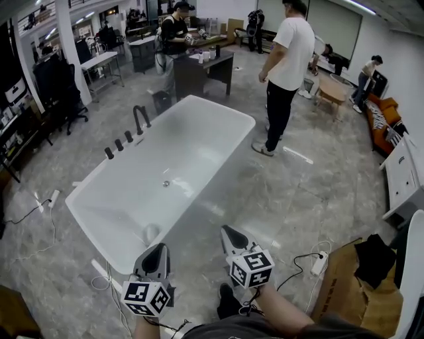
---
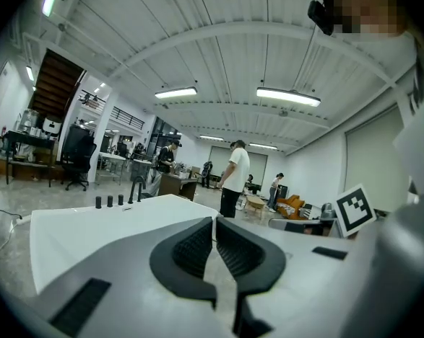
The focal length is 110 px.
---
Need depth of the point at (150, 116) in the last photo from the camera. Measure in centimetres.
513 cm.
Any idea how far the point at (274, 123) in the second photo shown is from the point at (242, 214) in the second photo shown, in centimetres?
300 cm.
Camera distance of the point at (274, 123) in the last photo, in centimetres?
300 cm.
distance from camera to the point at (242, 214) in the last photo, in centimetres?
294 cm.
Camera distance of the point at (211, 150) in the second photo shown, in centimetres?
530 cm.
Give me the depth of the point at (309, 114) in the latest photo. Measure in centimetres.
202 cm.
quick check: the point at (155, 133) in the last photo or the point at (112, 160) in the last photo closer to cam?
The point at (112, 160) in the last photo.
